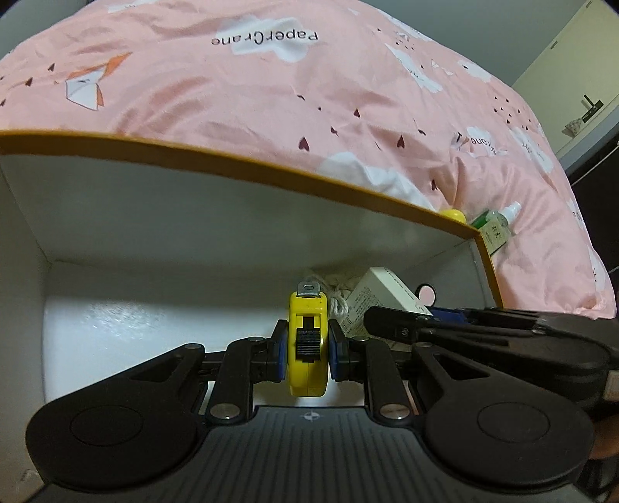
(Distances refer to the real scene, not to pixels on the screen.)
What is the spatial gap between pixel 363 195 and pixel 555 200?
384 millimetres

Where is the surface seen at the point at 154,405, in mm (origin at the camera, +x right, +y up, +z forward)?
(-37, -36, 56)

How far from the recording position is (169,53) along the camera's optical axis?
11.23 inches

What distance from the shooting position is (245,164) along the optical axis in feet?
0.336

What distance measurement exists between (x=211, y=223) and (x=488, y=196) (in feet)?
1.130

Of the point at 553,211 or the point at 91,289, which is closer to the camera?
the point at 91,289

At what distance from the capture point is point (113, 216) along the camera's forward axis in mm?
111

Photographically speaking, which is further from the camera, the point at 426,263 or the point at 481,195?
the point at 481,195

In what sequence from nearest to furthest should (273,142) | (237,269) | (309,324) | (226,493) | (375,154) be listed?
(226,493)
(309,324)
(237,269)
(273,142)
(375,154)

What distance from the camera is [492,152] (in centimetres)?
51.4

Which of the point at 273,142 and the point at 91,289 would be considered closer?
the point at 91,289

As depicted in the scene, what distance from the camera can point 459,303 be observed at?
0.677 ft

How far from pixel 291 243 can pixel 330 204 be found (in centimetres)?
4.2

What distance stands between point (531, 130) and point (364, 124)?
888 mm

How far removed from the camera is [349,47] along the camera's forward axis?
37.5 cm

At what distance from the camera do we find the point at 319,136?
254 millimetres

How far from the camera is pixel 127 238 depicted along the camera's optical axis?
0.427ft

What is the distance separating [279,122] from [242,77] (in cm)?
14.9

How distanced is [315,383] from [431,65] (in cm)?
86.6

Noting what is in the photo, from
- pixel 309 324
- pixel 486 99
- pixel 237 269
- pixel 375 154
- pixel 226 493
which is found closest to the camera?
pixel 226 493

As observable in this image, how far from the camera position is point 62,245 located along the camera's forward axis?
12.0 cm

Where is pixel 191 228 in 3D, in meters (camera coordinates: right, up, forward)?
(-0.059, 0.014, 0.135)

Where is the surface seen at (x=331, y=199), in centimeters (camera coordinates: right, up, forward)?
(1.0, 2.7, 13.3)
